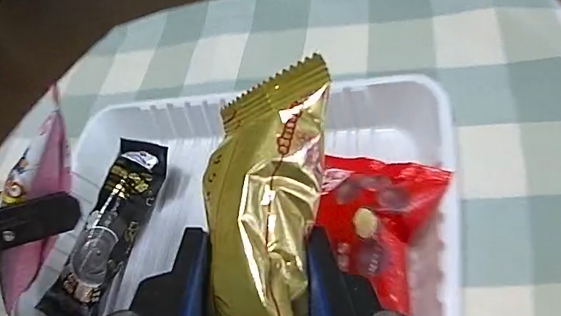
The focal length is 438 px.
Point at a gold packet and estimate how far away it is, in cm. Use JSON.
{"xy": [266, 205], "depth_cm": 10.4}
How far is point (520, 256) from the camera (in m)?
0.20
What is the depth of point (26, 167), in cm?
17.1
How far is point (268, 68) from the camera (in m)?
0.35
